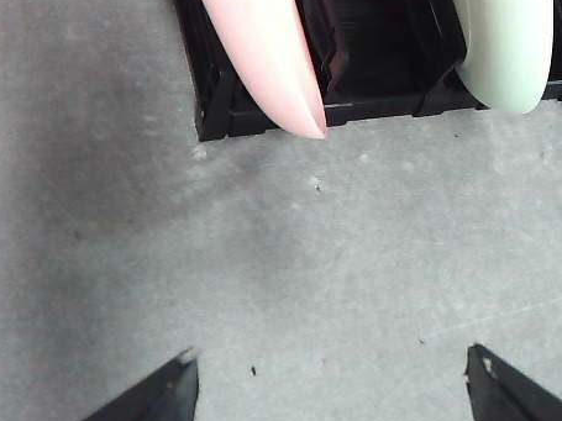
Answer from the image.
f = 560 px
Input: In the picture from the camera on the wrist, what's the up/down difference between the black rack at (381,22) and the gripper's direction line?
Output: It's 6.9 cm up.
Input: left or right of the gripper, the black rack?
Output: Hmm, right.
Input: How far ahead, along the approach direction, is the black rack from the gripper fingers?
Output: Roughly 33.5 cm ahead of the tips.
